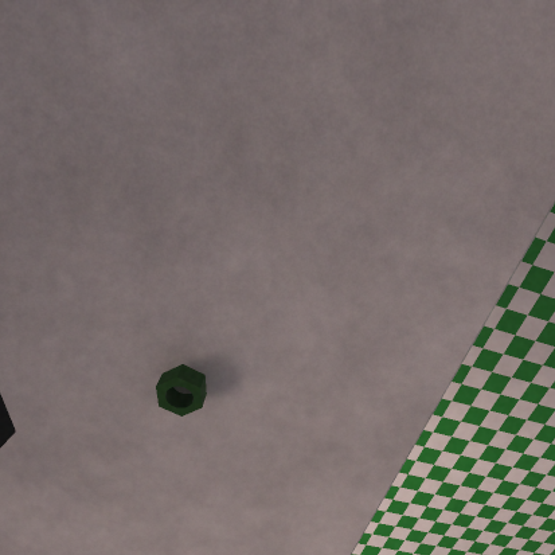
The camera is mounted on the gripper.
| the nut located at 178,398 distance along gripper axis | 98mm |
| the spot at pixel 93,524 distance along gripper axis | 105mm |
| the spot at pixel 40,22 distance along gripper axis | 96mm |
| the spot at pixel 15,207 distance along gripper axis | 98mm |
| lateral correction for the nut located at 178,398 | left |
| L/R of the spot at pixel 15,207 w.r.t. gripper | left |
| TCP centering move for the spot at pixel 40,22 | left 82mm / up 71mm |
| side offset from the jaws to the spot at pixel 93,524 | left 126mm |
